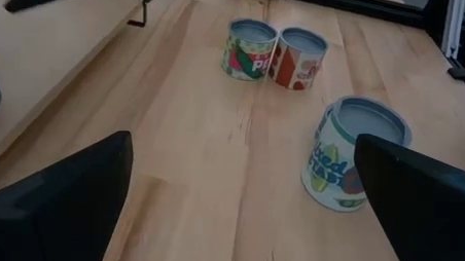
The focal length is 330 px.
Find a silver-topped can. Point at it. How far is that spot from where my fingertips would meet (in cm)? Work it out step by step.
Where the fingertips would meet: at (252, 151), depth: about 11.0 cm
Silver-topped can: at (252, 34), depth: about 43.5 cm
Ahead = object depth - fingertip depth = 43.5 - 11.0 = 32.5 cm
Right of the fingertips: about 3.1 cm
Down from the fingertips: about -9.6 cm
Straight-line distance = sqrt(ahead^2 + right^2 + down^2) = sqrt(32.5^2 + 3.1^2 + (-9.6)^2) = 34.0 cm
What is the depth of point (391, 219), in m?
0.090
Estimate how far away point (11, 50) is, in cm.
32.9
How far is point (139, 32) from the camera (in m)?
0.487
